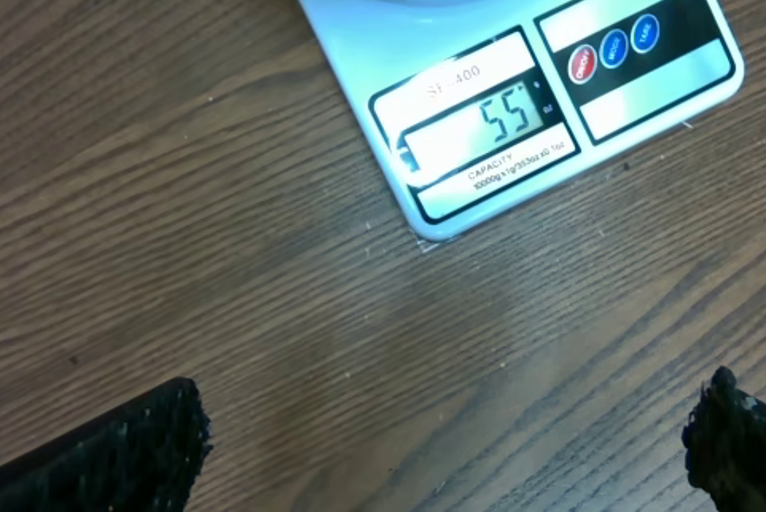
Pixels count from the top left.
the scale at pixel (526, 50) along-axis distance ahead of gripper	14.3 centimeters
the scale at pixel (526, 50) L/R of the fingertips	right
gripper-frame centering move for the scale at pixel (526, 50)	right 2.7 centimeters, up 4.5 centimeters
